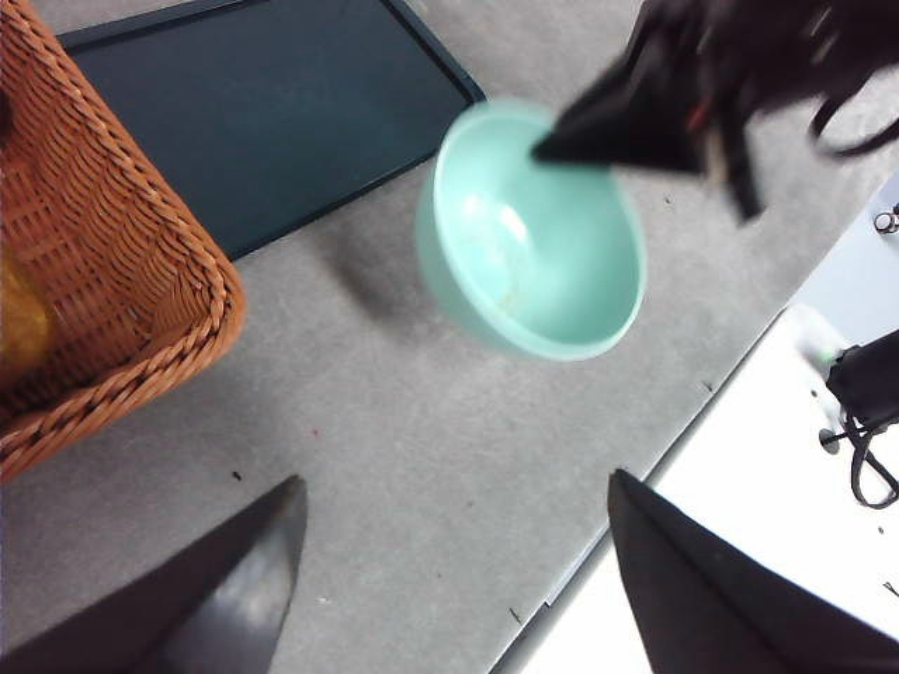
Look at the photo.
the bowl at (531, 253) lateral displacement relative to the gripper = Right by 41 millimeters.
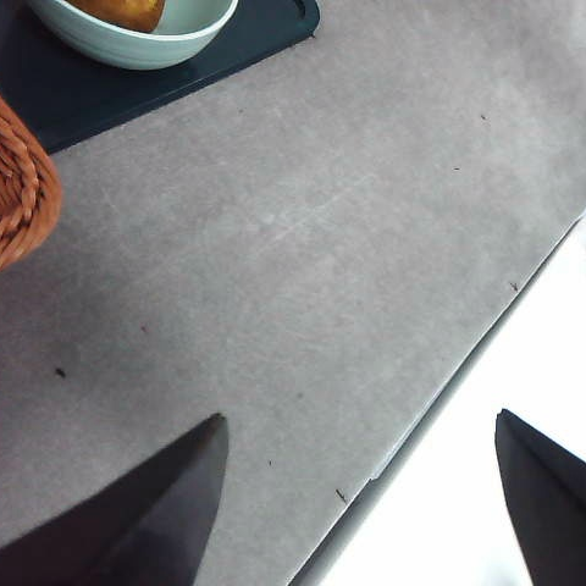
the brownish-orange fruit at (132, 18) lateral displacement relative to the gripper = Left by 129 millimeters.
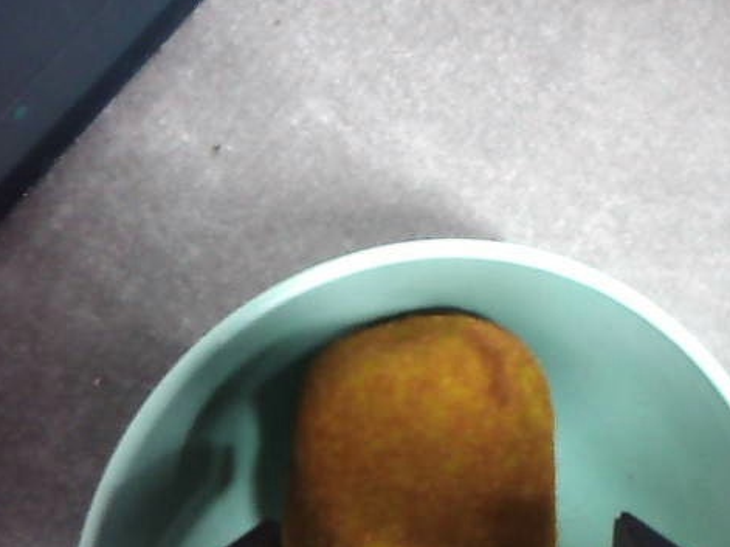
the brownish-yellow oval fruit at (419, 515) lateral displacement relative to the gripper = Left by 6 millimeters.
